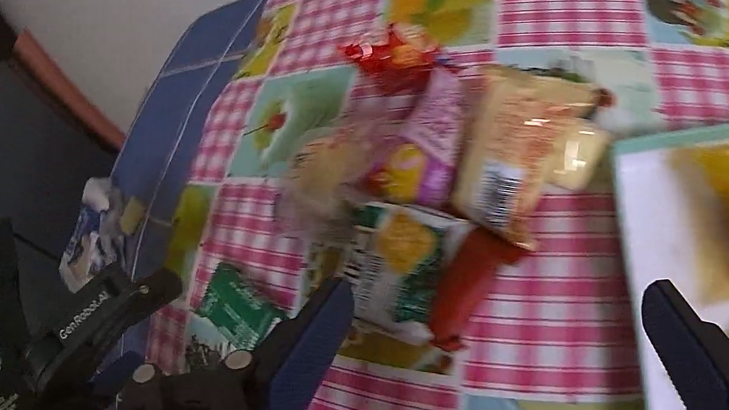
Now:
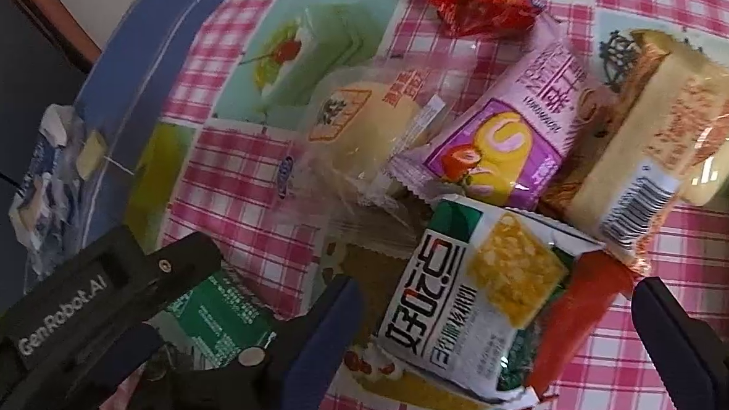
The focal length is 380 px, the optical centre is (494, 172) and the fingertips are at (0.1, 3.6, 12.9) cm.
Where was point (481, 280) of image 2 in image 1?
[384, 250]
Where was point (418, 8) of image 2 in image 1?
[366, 76]
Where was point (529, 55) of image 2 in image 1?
[425, 100]
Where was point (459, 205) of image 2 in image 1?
[373, 207]
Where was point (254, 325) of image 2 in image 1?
[261, 310]
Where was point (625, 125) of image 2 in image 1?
[474, 137]
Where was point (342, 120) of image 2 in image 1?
[306, 165]
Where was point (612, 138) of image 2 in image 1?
[468, 148]
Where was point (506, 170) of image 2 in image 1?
[409, 182]
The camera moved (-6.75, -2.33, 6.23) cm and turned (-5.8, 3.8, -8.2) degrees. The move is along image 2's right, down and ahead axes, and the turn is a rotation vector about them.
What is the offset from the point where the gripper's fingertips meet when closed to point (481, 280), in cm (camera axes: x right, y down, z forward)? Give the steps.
Match in image 1: (384, 250)
Lens distortion: small
Corrected for the turn = (384, 250) rotated by (5.8, -3.8, 8.2) degrees = (350, 194)
Parallax in x = 350 - 481 = -131 px
Pixels from centre = 350 - 494 = -144 px
Depth = (focal length * move right - pixels from centre * move ahead) / parallax = (380 * (-6.75) - (-144) * 6.23) / (-131) = (-2565 - (-897.12)) / (-131) = -1667.88 / (-131) = 12.7 cm
Right of the camera = (x - centre x) * depth / focal length = (481 - 494) * 12.7 / 380 = -0.4 cm
Down from the camera = (y - centre y) * depth / focal length = (280 - 172) * 12.7 / 380 = 3.6 cm
Offset = (right, down, depth) - fingertips = (-0.4, 3.6, 12.7) - (0.1, 3.6, 12.9) = (-0.5, 0.0, -0.2) cm
Would the fingertips close on that exact spot? yes
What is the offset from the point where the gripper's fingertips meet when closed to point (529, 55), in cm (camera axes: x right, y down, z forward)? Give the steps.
Match in image 1: (425, 100)
Lens distortion: small
Corrected for the turn = (425, 100) rotated by (5.8, -3.8, 8.2) degrees = (411, 47)
Parallax in x = 411 - 529 = -118 px
Pixels from centre = 411 - 494 = -83 px
Depth = (focal length * move right - pixels from centre * move ahead) / parallax = (380 * (-6.75) - (-83) * 6.23) / (-118) = (-2565 - (-517.09)) / (-118) = -2047.91 / (-118) = 17.4 cm
Right of the camera ≈ 1.7 cm
Down from the camera ≈ -5.5 cm
Offset = (right, down, depth) - fingertips = (1.7, -5.5, 17.4) - (0.1, 3.6, 12.9) = (1.6, -9.1, 4.5) cm
Would the fingertips close on that exact spot? no
